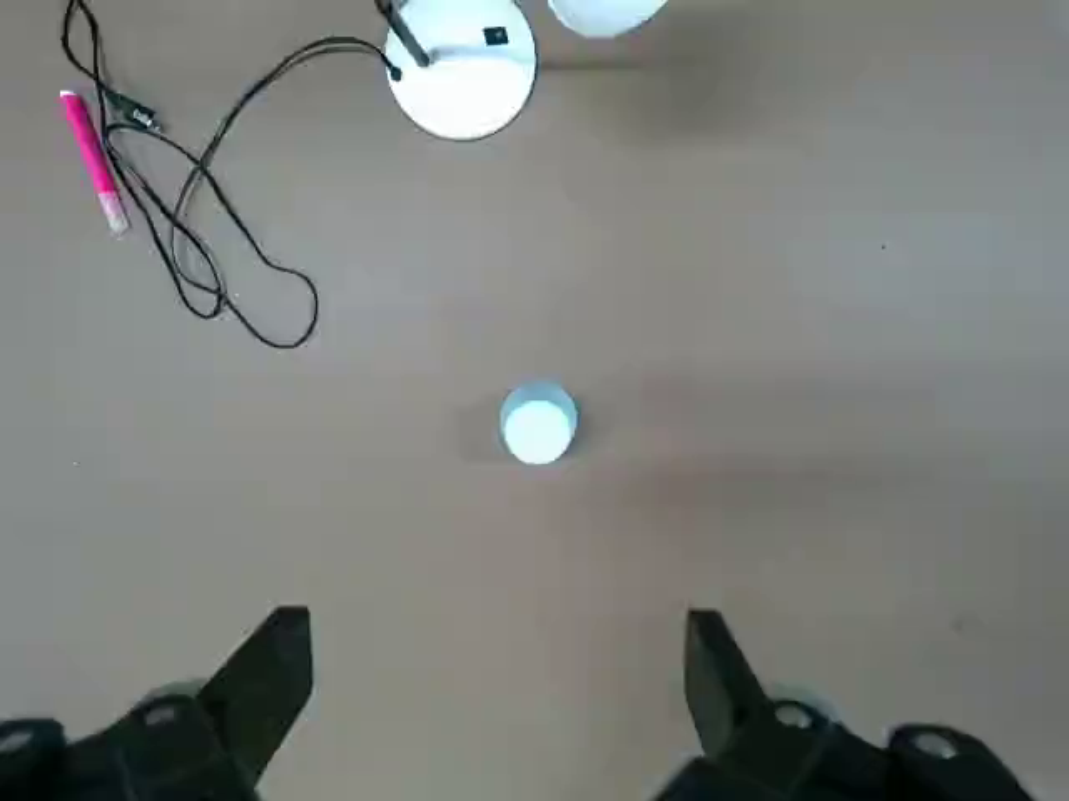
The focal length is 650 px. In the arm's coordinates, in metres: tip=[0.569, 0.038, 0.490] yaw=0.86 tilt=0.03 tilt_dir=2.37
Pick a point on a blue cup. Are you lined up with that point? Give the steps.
Blue cup: at (537, 423)
Going straight down, the gripper lands at: (535, 423)
Offset right in the picture ≈ 0.002 m
Offset up in the picture ≈ 0.001 m
Picture right, in the arm's axes = (cos(yaw), sin(yaw)) = (cos(0.86), sin(0.86)) = (0.652, 0.758)
Picture up, in the arm's axes = (-sin(yaw), cos(yaw)) = (-0.758, 0.652)
Move = offset right * picture right + offset up * picture up = 0.002 * (0.652, 0.758) + 0.001 * (-0.758, 0.652) = (0.001, 0.002) m
New position = tip + move = (0.569, 0.038) + (0.001, 0.002) = (0.570, 0.040) m
Length of the move = sqrt(0.001^2 + 0.002^2) = 0.002 m
Lined up (within 0.02 m)? 0.002 < 0.02, so yes
